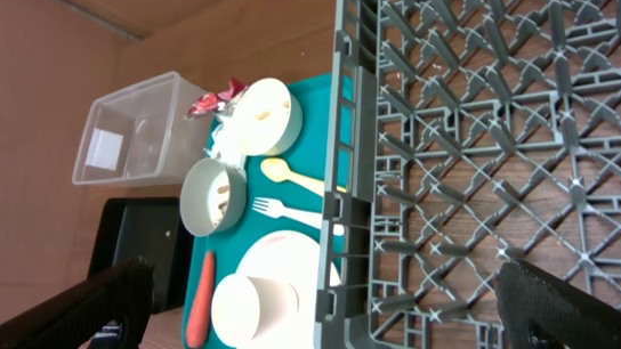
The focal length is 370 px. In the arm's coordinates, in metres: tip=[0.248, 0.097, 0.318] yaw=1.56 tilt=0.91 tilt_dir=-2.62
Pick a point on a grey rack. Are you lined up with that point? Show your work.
Grey rack: pixel (514, 71)
Spot straight below the gripper: (509, 270)
Offset right in the picture ≈ 0.032 m
Offset up in the picture ≈ 0.201 m
Picture right, in the arm's axes = (cos(yaw), sin(yaw)) = (cos(1.56), sin(1.56)) = (0.011, 1.000)
Picture up, in the arm's axes = (-sin(yaw), cos(yaw)) = (-1.000, 0.011)
Move = offset right × picture right + offset up × picture up = 0.032 × (0.011, 1.000) + 0.201 × (-1.000, 0.011) = (-0.201, 0.034) m
Target = tip + move = (0.248, 0.097) + (-0.201, 0.034) = (0.047, 0.131) m
Distance to move = √((-0.201)² + 0.034²) = 0.204 m
Lined up (within 0.02 m)? 0.204 ≥ 0.02, so no
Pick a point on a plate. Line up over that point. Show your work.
Plate: pixel (280, 258)
Spot straight below the gripper: (509, 270)
Offset right in the picture ≈ -0.281 m
Offset up in the picture ≈ 0.012 m
Picture right, in the arm's axes = (cos(yaw), sin(yaw)) = (cos(1.56), sin(1.56)) = (0.011, 1.000)
Picture up, in the arm's axes = (-sin(yaw), cos(yaw)) = (-1.000, 0.011)
Move = offset right × picture right + offset up × picture up = -0.281 × (0.011, 1.000) + 0.012 × (-1.000, 0.011) = (-0.015, -0.281) m
Target = tip + move = (0.248, 0.097) + (-0.015, -0.281) = (0.233, -0.184) m
Distance to move = √((-0.015)² + (-0.281)²) = 0.281 m
Already lined up (within 0.02 m)? 0.281 ≥ 0.02, so no
